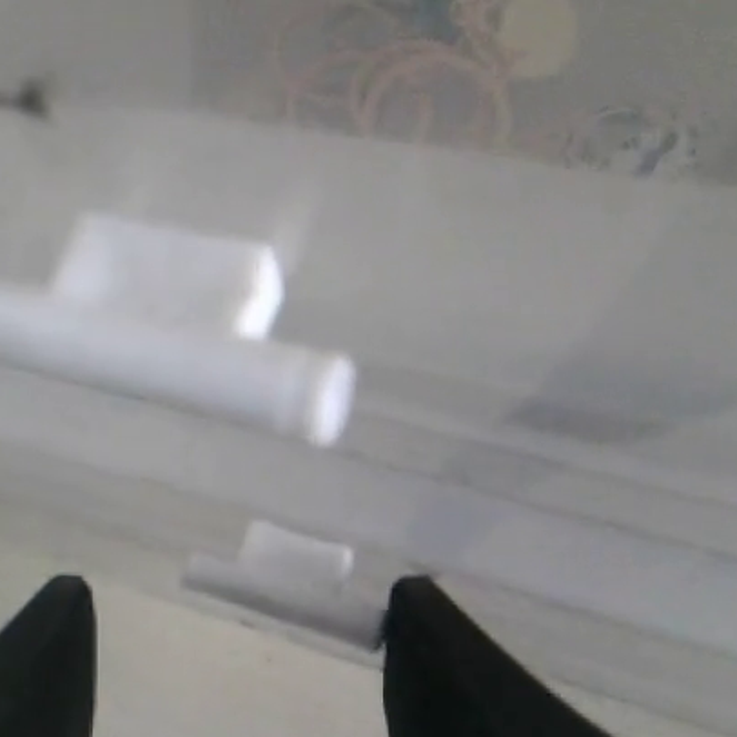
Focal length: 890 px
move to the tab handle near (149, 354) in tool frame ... left by 0.7 cm, up by 5.4 cm, back by 4.4 cm
